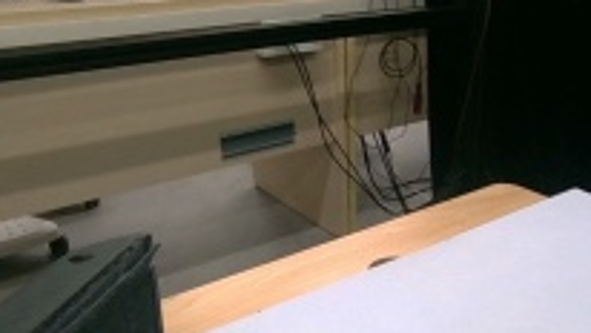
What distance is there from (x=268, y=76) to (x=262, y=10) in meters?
0.17

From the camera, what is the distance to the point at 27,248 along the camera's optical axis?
184.7cm

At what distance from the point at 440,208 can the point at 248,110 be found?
1.01m

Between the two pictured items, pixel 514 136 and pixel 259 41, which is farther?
pixel 514 136

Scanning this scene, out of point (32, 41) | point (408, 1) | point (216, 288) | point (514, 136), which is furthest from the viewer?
point (408, 1)

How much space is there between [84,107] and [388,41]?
843 mm

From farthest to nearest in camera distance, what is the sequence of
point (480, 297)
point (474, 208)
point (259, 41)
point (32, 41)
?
point (32, 41)
point (259, 41)
point (474, 208)
point (480, 297)

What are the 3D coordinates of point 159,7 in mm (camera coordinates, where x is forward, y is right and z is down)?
(1441, -288, -343)

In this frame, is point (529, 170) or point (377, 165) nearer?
point (529, 170)

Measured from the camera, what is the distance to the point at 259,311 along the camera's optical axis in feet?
1.59

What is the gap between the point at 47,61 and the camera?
105.8cm

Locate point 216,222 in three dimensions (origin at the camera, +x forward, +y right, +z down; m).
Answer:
(2.078, -0.248, 0.185)

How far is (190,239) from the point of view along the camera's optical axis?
1972mm

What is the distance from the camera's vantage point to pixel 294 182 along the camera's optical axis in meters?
2.11

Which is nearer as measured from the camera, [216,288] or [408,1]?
[216,288]

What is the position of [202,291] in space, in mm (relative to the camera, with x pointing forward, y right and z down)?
(559, -80, 110)

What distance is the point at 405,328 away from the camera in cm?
44.8

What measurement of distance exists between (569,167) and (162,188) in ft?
4.74

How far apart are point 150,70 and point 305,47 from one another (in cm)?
39.8

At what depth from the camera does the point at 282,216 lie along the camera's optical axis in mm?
2099

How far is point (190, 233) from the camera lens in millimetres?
2014

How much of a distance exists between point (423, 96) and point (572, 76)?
490 millimetres

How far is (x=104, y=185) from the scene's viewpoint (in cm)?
152.3
